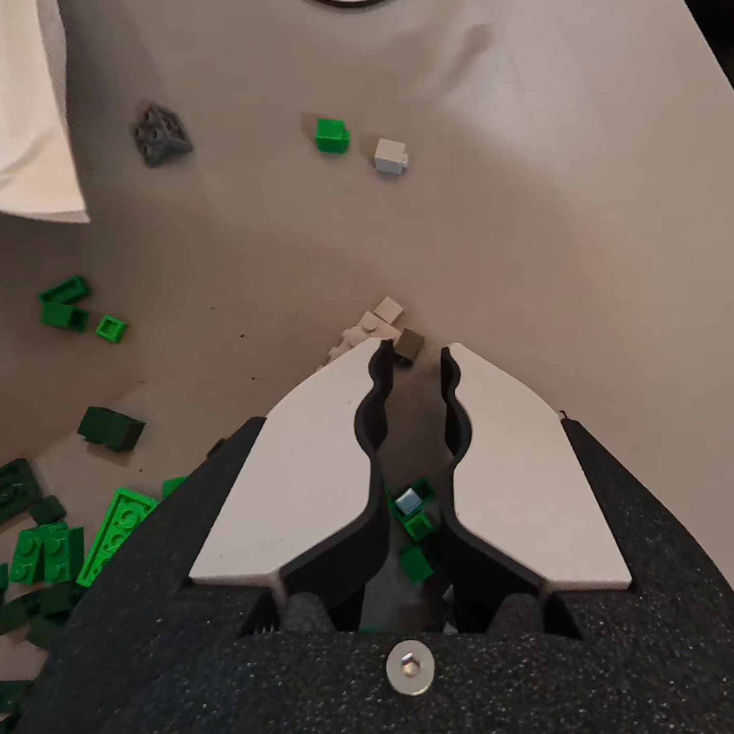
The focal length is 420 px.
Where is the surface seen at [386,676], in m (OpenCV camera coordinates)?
(0.003, 0.036, 0.048)

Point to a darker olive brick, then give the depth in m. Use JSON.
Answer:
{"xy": [409, 344], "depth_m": 0.146}

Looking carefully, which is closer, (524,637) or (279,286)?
(524,637)

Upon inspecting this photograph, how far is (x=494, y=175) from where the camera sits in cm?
15.9

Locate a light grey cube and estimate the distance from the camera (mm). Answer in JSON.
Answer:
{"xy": [390, 156], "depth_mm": 157}

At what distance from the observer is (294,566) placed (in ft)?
0.213

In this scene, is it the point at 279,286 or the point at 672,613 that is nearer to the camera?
the point at 672,613

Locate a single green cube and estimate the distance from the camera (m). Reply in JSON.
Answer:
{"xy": [331, 135], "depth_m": 0.161}

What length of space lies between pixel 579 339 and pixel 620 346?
0.049ft

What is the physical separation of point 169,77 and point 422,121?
0.104 m

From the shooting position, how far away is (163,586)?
0.212 feet

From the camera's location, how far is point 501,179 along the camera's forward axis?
0.521 ft

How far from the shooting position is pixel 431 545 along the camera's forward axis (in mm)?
140

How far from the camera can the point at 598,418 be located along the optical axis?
0.140 meters

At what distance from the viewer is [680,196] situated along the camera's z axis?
149mm

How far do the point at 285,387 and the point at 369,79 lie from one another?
128 mm

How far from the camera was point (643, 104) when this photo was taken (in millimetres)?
156

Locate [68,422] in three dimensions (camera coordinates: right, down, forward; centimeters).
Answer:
(-10.4, 2.0, 16.3)

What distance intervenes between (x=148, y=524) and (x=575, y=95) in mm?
200
